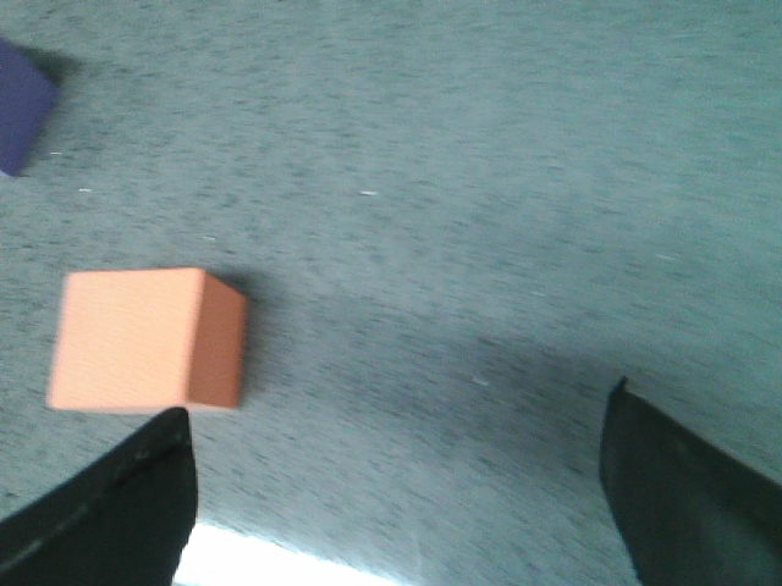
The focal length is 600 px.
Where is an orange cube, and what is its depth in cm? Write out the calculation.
Pixel: (148, 338)
Opposite edges: (58, 340), (242, 340)
Apparent size = 242 - 58 = 184 px
Actual size ≈ 8.3 cm
Depth = focal length * actual size / apparent size = 600 * 8.3 / 184 = 27.1 cm
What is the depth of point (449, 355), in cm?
30.5
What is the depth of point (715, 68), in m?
0.34
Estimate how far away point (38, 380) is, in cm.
31.8
